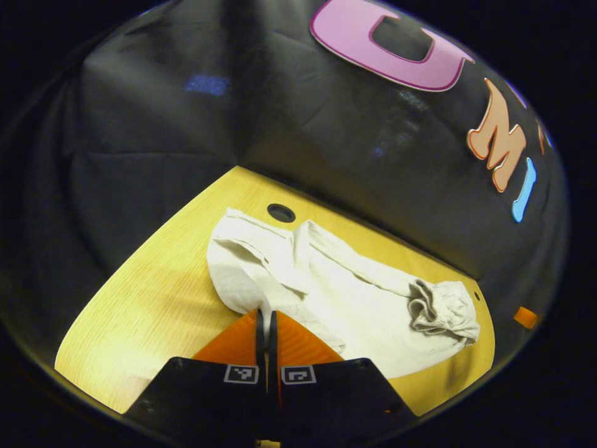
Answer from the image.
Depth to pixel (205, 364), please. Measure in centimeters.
5.6

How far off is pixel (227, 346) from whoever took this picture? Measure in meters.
0.081

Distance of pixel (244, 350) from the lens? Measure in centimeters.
8.0

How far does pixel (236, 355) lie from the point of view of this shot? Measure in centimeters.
7.5

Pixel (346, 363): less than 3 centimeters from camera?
no

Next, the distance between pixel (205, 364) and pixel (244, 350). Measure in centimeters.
2.7

